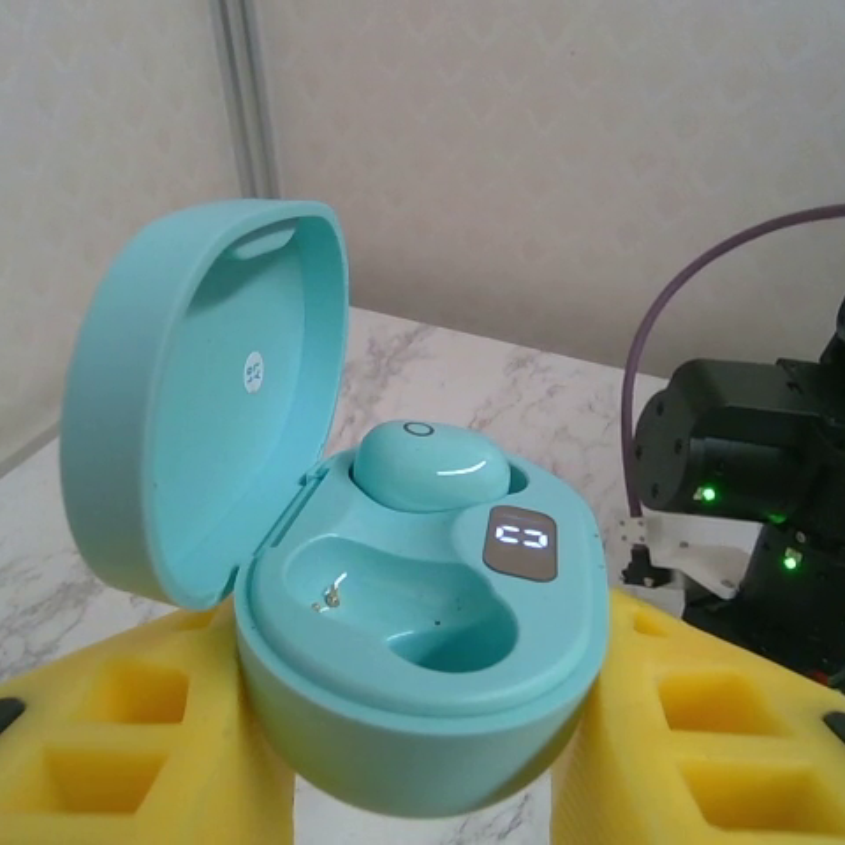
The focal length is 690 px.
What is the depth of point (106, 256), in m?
0.685
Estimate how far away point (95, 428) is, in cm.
6.8
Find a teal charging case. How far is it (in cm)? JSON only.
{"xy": [416, 573], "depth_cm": 8.6}
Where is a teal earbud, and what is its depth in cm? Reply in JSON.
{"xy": [416, 467], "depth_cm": 10.0}
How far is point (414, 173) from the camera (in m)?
0.775
